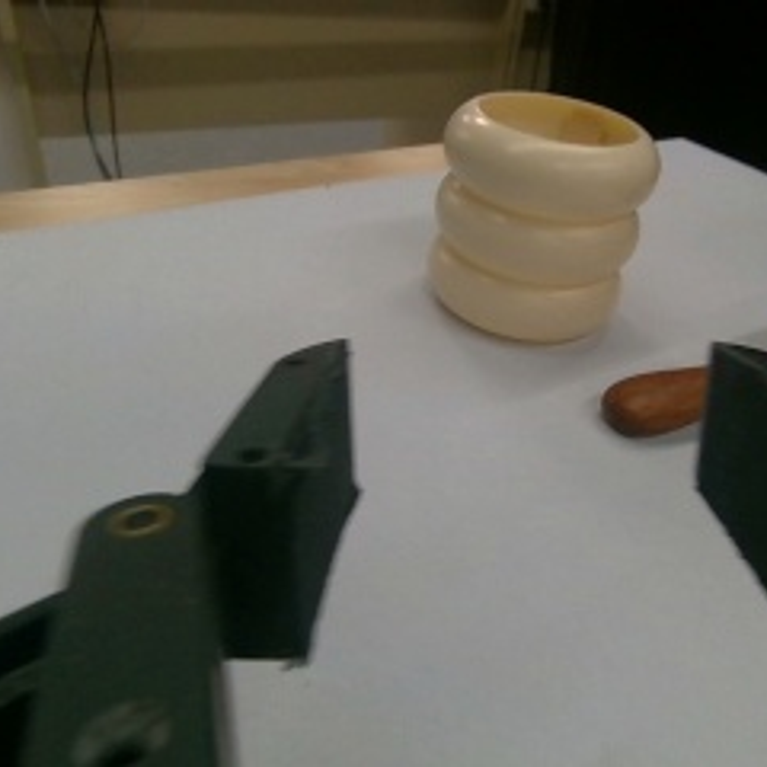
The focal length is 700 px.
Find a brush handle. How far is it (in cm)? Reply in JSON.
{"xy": [653, 401], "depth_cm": 29.8}
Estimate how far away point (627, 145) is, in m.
0.310
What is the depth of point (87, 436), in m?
0.261
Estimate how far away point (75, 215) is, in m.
0.414
